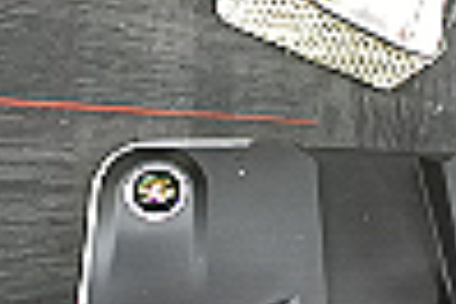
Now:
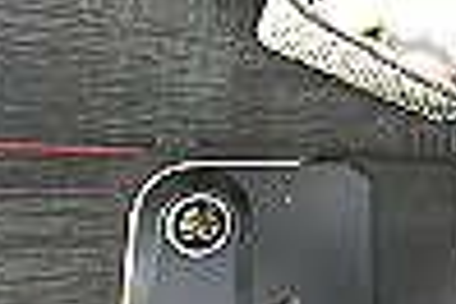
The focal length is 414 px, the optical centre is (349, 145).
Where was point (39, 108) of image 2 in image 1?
[16, 68]
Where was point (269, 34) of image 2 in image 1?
[227, 6]
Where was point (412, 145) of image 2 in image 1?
[364, 111]
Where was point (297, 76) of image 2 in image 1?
[252, 48]
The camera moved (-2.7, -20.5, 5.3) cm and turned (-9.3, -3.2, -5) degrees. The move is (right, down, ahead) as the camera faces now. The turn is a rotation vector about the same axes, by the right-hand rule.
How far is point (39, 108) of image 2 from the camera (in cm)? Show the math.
Same point in image 1: (16, 68)
Lens distortion: small
Corrected for the turn = (16, 68) rotated by (9.3, 3.2, 5) degrees = (48, -28)
Disparity in y = -28 − 108 = -136 px
Pixels from centre = -28 − 145 = -173 px
Depth = (focal length × move down − pixels from centre × move ahead) ÷ disparity = (414 × (-20.5) − (-173) × 5.3) ÷ (-136) = (-8487 − (-916.9)) ÷ (-136) = -7570.1 ÷ (-136) = 55.7 cm
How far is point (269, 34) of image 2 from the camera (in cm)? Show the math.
Same point in image 1: (227, 6)
Lens distortion: small
Corrected for the turn = (227, 6) rotated by (9.3, 3.2, 5) degrees = (260, -81)
Disparity in y = -81 − 34 = -115 px
Pixels from centre = -81 − 145 = -226 px
Depth = (focal length × move down − pixels from centre × move ahead) ÷ disparity = (414 × (-20.5) − (-226) × 5.3) ÷ (-115) = (-8487 − (-1197.8)) ÷ (-115) = -7289.2 ÷ (-115) = 63.4 cm
